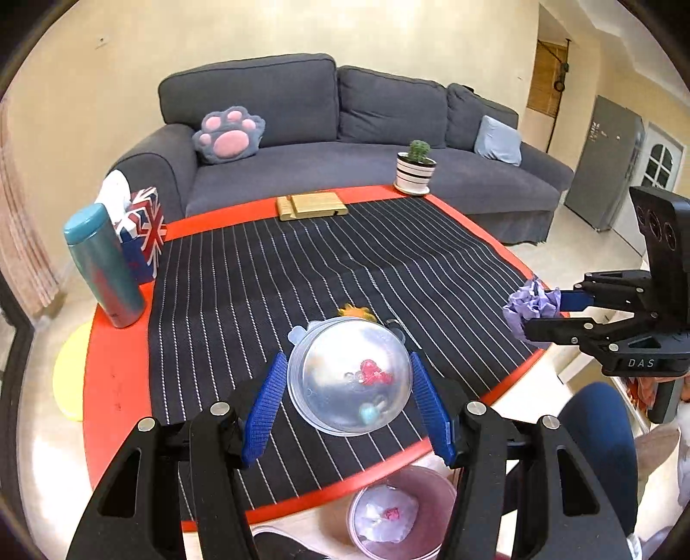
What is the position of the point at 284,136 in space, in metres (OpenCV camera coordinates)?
(-0.274, -0.673, 0.983)

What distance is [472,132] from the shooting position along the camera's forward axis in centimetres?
124.2

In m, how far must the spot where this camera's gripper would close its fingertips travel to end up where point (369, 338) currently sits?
0.027

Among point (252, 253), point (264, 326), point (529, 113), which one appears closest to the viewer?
point (264, 326)

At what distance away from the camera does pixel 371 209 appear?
0.520 m

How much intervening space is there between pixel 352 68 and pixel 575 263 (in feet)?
6.239

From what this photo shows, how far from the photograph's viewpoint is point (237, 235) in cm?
41.8

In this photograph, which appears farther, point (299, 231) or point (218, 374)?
point (299, 231)

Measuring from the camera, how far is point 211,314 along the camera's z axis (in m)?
0.286

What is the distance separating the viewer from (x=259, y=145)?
95.5 centimetres

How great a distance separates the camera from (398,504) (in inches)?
18.51

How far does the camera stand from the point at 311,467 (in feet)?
0.614

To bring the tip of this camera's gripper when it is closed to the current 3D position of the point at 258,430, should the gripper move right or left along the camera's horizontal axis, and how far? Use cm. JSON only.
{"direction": "left", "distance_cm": 2.9}

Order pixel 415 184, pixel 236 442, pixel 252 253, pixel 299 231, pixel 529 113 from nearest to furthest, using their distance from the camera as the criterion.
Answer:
pixel 236 442 → pixel 252 253 → pixel 299 231 → pixel 415 184 → pixel 529 113

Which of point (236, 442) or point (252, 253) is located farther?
point (252, 253)

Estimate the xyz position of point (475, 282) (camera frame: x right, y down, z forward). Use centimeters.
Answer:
(20.0, -1.5, 38.2)

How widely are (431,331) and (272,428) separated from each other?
0.209 meters

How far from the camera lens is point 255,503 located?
15.6cm

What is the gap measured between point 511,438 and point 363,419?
0.199 ft

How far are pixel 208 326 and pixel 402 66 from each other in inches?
64.43

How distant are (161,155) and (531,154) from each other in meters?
2.024

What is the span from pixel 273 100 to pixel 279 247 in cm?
86.1

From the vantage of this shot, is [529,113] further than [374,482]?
Yes

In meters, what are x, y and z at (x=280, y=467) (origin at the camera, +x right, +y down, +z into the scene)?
(-0.057, 0.148, 0.183)

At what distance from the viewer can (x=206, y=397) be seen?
0.220m

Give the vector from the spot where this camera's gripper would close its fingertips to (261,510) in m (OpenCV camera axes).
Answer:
(-0.070, 0.143, 0.021)

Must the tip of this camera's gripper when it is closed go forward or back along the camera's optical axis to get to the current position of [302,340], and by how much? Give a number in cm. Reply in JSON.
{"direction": "back", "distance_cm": 2.3}
